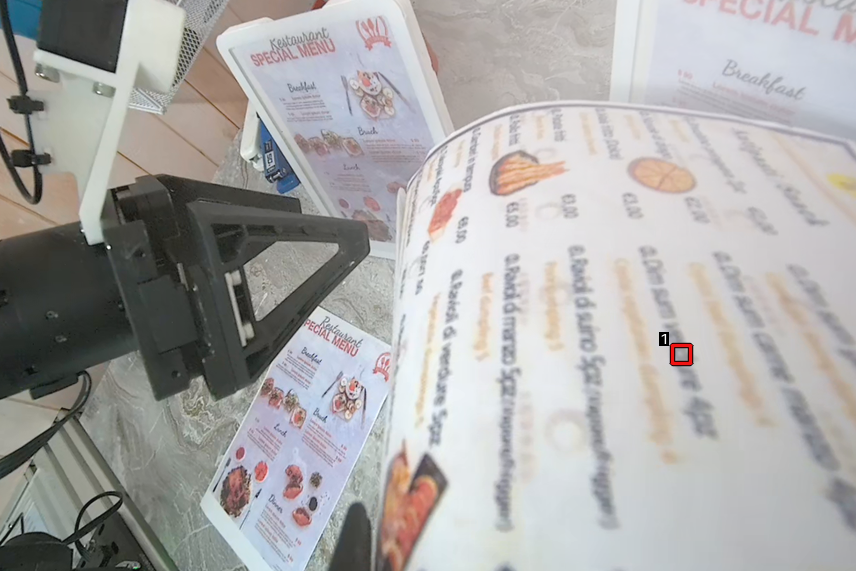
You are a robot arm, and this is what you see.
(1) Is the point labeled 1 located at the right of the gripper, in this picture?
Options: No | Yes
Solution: Yes
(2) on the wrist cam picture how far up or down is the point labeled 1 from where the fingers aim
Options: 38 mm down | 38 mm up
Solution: 38 mm up
